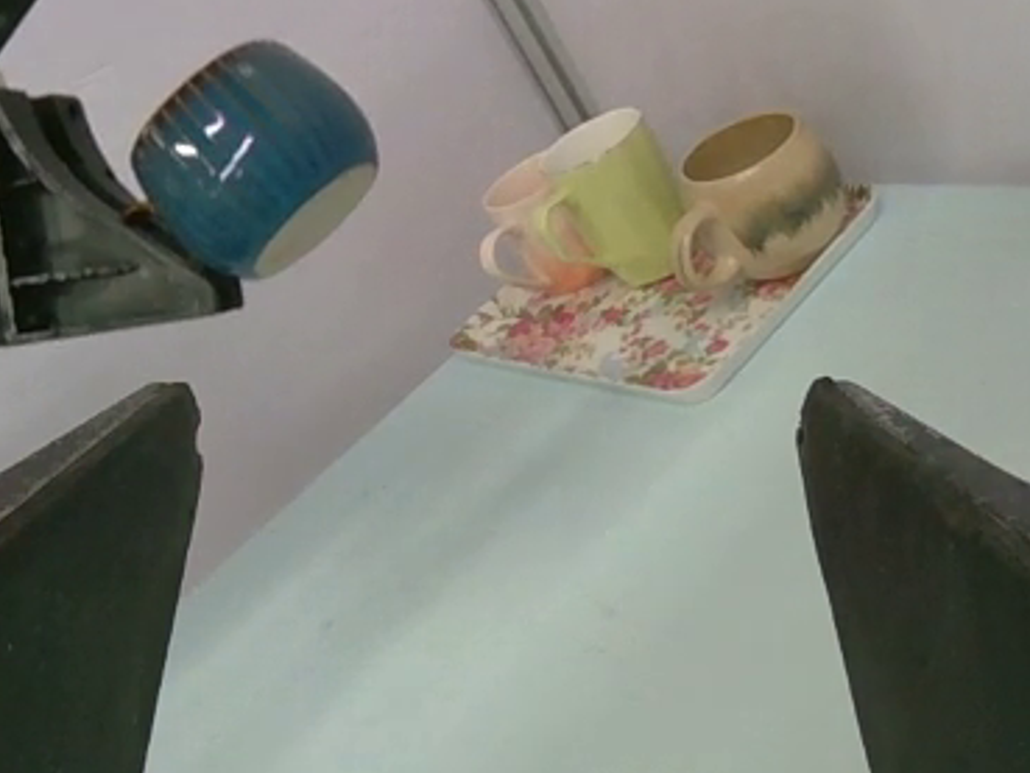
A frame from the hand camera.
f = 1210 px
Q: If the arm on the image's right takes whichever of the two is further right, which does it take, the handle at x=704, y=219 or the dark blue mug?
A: The handle.
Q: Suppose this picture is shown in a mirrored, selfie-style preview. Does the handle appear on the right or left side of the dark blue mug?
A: Left.
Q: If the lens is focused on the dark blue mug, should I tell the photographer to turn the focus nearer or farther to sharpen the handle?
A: Farther.
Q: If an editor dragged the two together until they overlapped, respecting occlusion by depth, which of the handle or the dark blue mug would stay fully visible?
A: The dark blue mug.
